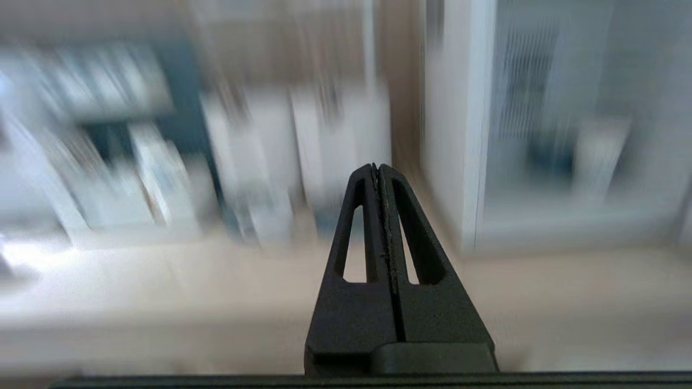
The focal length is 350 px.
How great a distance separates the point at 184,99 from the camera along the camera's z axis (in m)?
0.767

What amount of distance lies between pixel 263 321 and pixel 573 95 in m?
0.686

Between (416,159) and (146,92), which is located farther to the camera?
(416,159)

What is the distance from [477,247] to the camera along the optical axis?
54.6 cm

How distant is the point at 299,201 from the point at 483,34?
48.0 cm

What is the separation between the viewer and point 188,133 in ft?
2.597

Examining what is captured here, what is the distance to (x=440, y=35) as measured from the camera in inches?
22.52

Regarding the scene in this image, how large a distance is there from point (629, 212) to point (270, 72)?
68.3 centimetres

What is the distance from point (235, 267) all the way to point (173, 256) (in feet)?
0.427

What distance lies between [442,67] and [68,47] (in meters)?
0.767

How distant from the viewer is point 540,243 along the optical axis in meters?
0.543

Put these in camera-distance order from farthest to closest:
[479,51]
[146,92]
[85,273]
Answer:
[146,92] → [85,273] → [479,51]

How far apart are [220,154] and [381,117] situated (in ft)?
1.146

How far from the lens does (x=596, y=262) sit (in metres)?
0.504

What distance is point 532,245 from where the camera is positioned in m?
0.543

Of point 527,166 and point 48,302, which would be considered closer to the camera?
point 48,302

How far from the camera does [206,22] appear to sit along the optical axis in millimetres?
677

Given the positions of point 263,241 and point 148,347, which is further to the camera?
point 263,241

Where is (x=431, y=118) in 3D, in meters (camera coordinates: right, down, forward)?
(0.157, -0.145, 0.669)

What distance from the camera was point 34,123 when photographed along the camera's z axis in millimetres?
694

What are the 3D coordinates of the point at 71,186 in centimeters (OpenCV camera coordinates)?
(-53.7, -1.4, 67.3)

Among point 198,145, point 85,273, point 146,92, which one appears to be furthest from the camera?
point 198,145

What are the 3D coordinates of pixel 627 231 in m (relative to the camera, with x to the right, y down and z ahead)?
(0.440, 0.059, 0.550)
